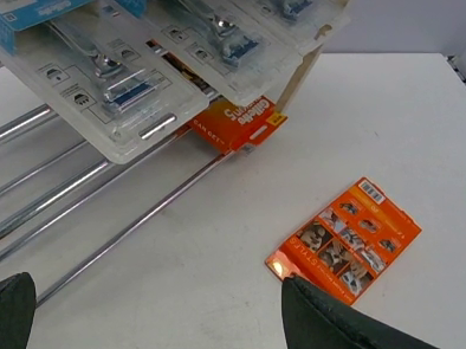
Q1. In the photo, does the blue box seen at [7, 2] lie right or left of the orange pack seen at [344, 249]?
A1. Left

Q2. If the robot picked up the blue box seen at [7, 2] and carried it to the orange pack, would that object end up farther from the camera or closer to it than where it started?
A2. Farther

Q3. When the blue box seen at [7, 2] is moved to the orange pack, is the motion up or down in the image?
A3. Down

